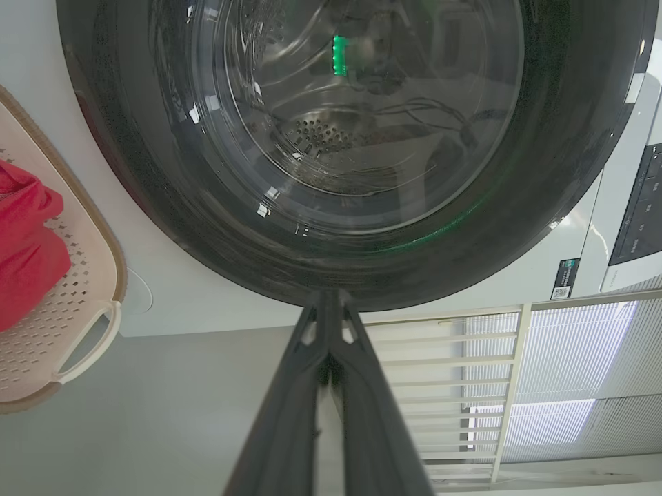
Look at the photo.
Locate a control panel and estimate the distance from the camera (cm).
(656, 200), 36.8 cm
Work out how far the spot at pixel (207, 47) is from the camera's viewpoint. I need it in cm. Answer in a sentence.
The distance between the lens and the spot at pixel (207, 47) is 34.2 cm.
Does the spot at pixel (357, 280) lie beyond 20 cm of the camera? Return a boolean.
true
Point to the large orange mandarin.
This photo doesn't show any large orange mandarin.
